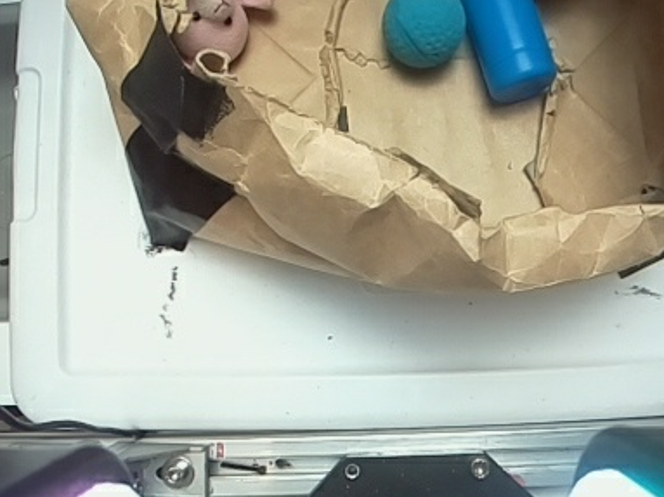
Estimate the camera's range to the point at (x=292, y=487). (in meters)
The camera is 0.281 meters from the point at (x=292, y=487).

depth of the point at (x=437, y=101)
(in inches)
11.8 inches from the camera.

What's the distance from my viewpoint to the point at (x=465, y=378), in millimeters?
Its depth is about 280 millimeters.

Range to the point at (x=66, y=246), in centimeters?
Roughly 29.7 centimeters from the viewpoint.

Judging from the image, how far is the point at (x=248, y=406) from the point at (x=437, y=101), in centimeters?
About 18.3 centimeters, straight-line.

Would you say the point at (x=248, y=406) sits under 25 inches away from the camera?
yes

